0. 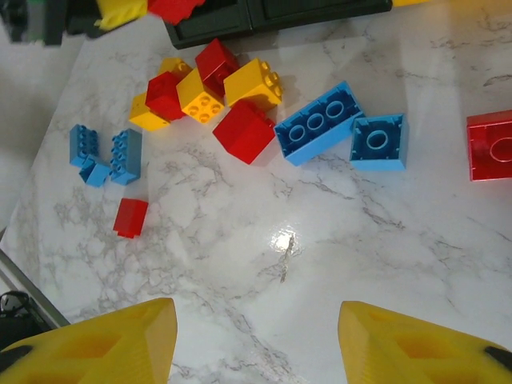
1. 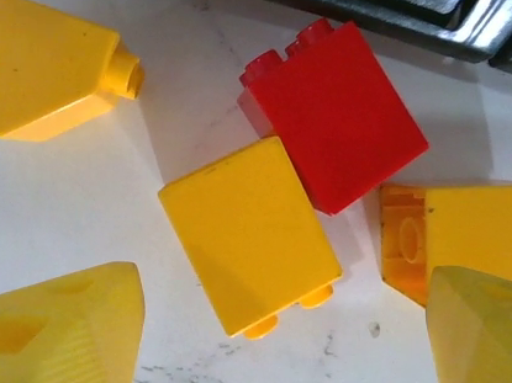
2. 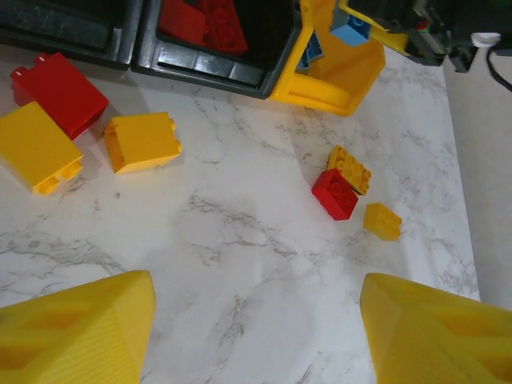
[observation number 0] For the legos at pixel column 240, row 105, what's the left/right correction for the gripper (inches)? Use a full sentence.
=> The left/right displacement of the legos at pixel column 240, row 105 relative to the tool tip is 0.6in to the left.
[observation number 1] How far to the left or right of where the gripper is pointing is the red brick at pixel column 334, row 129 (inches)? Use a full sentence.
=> Compared with the fingertips, the red brick at pixel column 334, row 129 sits off to the side by 0.5in to the right.
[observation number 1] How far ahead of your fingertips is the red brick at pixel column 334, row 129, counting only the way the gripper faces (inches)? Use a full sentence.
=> Along where the gripper points, the separation between its tips and the red brick at pixel column 334, row 129 is 1.4in.
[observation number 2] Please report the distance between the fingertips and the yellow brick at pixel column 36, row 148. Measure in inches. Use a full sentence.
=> From the fingertips, the distance to the yellow brick at pixel column 36, row 148 comes to 6.0in.
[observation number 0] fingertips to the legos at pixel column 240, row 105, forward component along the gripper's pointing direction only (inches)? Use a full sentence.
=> Counting only the direction the gripper points, the legos at pixel column 240, row 105 is ahead of the jaw tips by 8.0in.
